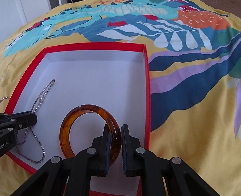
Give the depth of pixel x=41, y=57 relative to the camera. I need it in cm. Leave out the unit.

19.0

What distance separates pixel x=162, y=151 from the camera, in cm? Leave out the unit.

11.6

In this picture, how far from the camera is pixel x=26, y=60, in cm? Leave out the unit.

24.3

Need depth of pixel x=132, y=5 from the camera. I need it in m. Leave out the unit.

0.499

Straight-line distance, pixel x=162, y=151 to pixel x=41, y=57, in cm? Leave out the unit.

26.4

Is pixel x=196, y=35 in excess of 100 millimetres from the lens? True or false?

True

